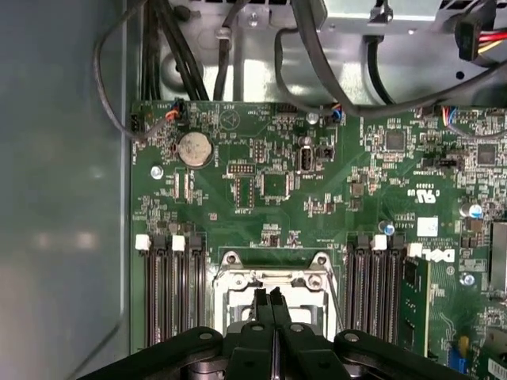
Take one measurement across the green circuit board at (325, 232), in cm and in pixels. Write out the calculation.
Actual span ≈ 22.5 cm
Opposite edges: (132, 224), (489, 239)
Span in pixels = √((489 - 132)² + (239 - 224)²) = 357 px
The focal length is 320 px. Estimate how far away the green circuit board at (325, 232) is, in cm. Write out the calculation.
Distance = focal length × actual span / span in pixels = 320 × 22.5 / 357 = 20.2 cm
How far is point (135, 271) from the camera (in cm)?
19.1
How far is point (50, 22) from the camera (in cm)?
11.5
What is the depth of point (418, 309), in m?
0.17
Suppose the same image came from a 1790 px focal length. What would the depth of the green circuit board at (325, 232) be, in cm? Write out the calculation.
Distance = focal length × actual span / span in pixels = 1790 × 22.5 / 357 = 112.8 cm
